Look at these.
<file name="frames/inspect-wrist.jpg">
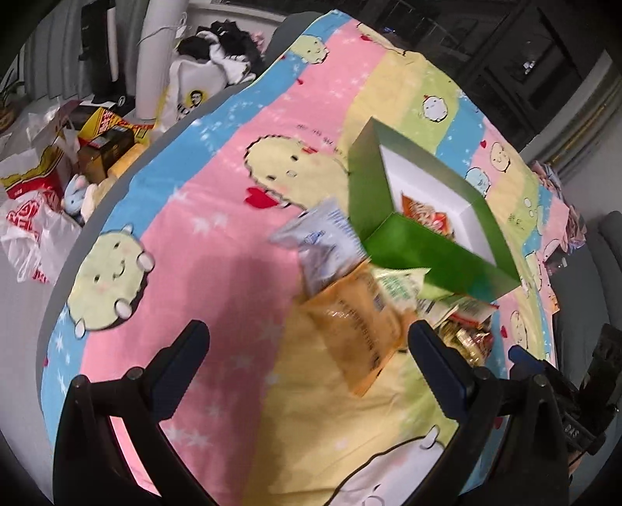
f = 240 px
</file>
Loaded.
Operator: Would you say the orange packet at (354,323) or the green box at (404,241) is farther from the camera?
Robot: The green box.
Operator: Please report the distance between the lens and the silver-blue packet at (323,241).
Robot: The depth is 17.6 centimeters.
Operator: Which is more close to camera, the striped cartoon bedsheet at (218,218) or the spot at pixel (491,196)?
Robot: Looks like the striped cartoon bedsheet at (218,218).
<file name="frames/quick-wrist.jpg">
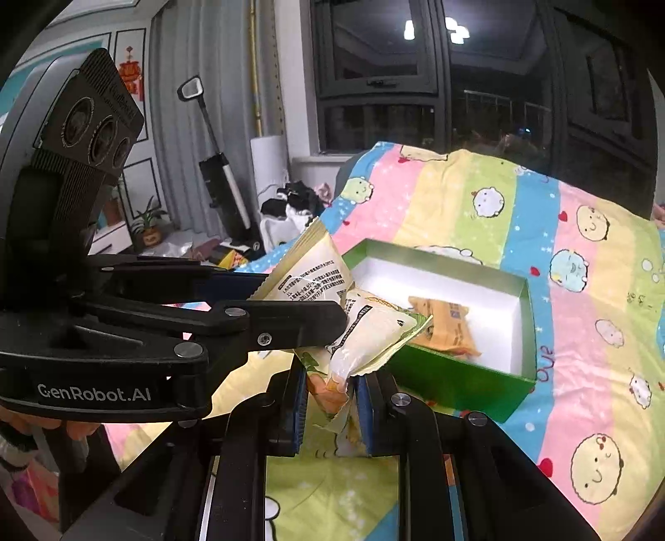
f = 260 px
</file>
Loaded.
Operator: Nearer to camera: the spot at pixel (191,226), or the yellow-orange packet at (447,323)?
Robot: The yellow-orange packet at (447,323) is nearer the lens.
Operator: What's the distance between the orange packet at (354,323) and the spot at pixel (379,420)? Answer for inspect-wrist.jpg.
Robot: About 9.1 centimeters.
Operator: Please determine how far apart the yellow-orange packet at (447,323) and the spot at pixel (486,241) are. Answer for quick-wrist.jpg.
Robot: My estimate is 33.2 centimeters.
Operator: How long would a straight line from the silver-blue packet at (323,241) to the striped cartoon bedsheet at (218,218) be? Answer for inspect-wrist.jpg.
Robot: approx 8.3 centimeters
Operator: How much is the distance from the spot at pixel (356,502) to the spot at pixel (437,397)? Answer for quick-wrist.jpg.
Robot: My estimate is 12.9 centimeters.
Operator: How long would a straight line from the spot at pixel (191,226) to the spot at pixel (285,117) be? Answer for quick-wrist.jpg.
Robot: approx 127.4 centimeters
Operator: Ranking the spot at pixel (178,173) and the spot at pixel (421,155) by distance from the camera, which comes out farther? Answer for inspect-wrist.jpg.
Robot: The spot at pixel (421,155) is the farther one.
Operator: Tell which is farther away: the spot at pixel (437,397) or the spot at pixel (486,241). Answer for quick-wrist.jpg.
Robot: The spot at pixel (486,241), by depth.
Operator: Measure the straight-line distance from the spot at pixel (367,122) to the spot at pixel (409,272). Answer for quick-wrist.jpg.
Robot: Close to 109.8 centimeters.
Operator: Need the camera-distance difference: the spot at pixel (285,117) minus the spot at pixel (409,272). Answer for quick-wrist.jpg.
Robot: The spot at pixel (285,117) is farther by 76.6 centimeters.
